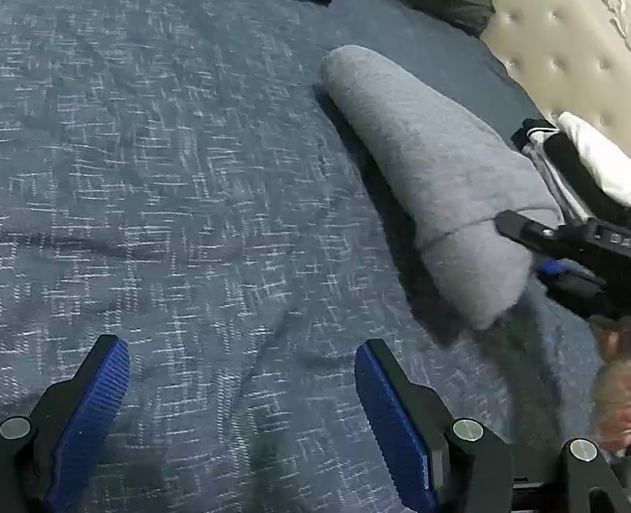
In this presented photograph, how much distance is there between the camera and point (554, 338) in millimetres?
419

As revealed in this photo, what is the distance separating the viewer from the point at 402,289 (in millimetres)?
298

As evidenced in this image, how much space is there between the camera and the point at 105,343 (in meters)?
0.100

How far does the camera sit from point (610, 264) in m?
0.233

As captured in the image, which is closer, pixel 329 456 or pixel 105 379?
pixel 105 379

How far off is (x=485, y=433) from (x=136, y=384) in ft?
0.447

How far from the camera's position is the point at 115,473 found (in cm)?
13.6

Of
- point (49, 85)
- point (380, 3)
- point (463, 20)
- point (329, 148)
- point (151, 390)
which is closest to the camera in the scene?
point (151, 390)

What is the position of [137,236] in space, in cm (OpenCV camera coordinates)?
(-8.4, -0.9, 19.1)

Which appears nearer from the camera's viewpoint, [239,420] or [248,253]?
[239,420]

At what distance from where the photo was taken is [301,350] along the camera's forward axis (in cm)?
22.0

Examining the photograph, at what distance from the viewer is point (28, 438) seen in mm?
63

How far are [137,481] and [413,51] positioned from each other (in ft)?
2.505

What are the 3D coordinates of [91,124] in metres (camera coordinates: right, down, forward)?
(-0.121, -0.072, 0.204)

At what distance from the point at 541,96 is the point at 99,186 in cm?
112.9

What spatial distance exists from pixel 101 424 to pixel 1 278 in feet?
0.327

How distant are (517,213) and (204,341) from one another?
0.219 m

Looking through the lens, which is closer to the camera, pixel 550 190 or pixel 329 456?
pixel 329 456

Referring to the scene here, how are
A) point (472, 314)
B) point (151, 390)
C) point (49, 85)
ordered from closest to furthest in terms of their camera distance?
point (151, 390), point (49, 85), point (472, 314)

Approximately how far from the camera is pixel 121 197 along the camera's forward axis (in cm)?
19.5

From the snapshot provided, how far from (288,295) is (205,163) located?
9.1 centimetres

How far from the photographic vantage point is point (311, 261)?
257mm

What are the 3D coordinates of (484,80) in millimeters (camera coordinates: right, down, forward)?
(408, -395, 890)
